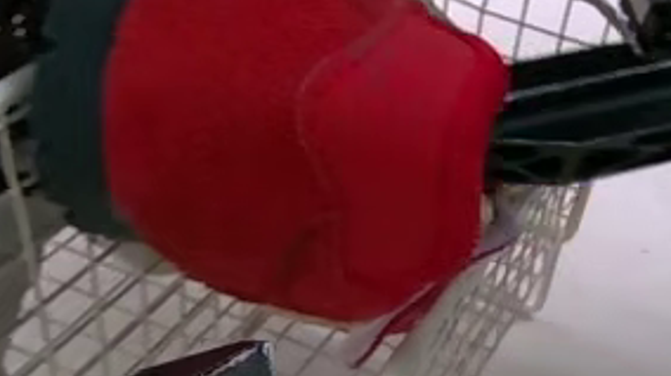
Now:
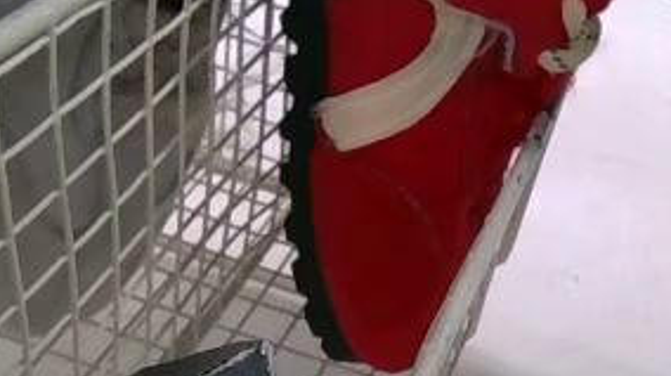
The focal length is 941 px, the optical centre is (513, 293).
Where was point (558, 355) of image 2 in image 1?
[615, 325]
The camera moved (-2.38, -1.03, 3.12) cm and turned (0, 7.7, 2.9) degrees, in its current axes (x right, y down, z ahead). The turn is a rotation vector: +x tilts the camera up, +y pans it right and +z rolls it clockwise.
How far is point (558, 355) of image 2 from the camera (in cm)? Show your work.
Match in image 1: (615, 325)
Lens distortion: small
With the camera's turn undone = (615, 325) rotated by (0, -7.7, -2.9) degrees = (490, 323)
Disparity in x = 490 - 558 = -68 px
Pixels from centre = 490 - 513 = -23 px
Depth = (focal length · move right - pixels from centre · move ahead) / disparity = (941 · (-2.38) - (-23) · 3.12) / (-68) = (-2239.58 - (-71.76)) / (-68) = -2167.82 / (-68) = 31.9 cm
